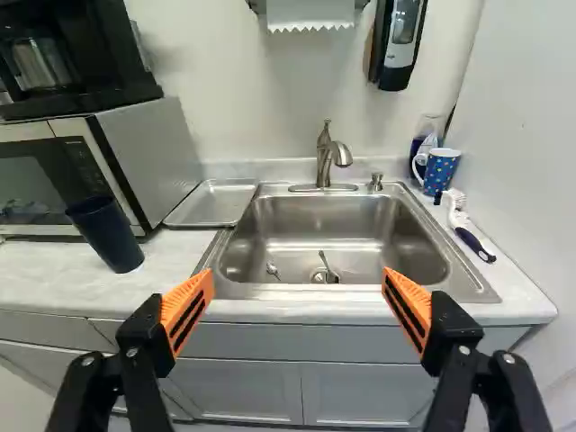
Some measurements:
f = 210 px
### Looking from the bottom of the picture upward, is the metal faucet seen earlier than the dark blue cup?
No

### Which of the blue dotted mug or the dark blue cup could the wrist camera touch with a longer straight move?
The blue dotted mug

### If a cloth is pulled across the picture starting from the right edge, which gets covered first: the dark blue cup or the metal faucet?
The metal faucet

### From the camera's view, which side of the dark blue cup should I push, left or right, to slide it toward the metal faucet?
Left

